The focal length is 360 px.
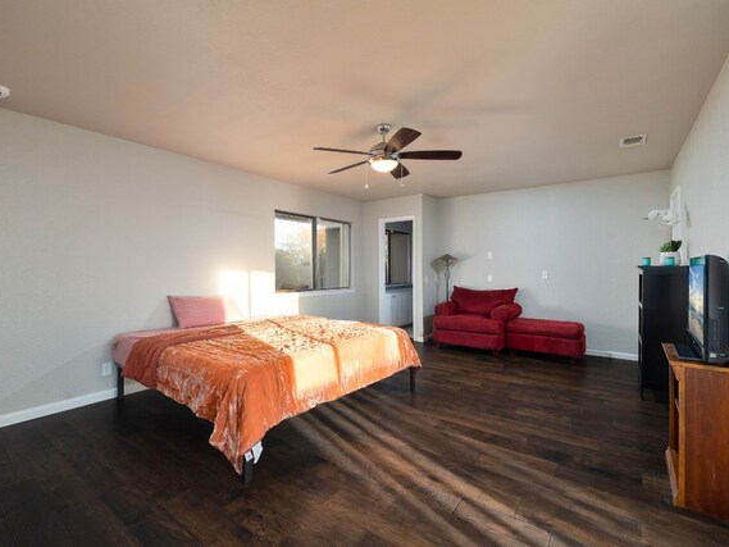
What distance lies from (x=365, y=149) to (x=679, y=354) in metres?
3.03

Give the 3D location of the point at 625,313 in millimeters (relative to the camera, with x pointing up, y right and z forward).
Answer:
(-533, 3498, 5006)

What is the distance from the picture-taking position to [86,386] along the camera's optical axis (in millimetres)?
3226

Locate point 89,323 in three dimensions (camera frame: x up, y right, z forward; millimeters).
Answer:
(-461, -2547, 3251)

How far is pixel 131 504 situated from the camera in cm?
189

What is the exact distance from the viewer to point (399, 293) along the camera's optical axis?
7.24m

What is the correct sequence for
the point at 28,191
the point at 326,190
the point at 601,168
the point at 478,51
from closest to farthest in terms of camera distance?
the point at 478,51 < the point at 28,191 < the point at 601,168 < the point at 326,190

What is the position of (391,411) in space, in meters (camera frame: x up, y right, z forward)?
(-1.20, 0.23, 3.16)

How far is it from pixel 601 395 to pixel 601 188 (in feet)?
9.82

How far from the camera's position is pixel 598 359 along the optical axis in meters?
4.98

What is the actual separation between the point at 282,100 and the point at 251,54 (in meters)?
0.58

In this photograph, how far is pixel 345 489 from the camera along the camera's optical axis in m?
2.05

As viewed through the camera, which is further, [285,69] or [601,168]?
[601,168]

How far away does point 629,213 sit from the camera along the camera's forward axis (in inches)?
196

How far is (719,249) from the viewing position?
2.58 m

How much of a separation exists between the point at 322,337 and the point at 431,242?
359cm

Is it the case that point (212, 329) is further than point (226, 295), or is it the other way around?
point (226, 295)

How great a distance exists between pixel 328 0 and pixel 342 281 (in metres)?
4.92

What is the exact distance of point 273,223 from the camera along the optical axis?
5.02 meters

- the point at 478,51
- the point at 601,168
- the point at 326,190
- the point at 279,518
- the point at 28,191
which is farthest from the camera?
the point at 326,190

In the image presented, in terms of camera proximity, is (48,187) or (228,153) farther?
(228,153)

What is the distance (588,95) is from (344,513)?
3.21 m

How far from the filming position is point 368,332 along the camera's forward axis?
135 inches
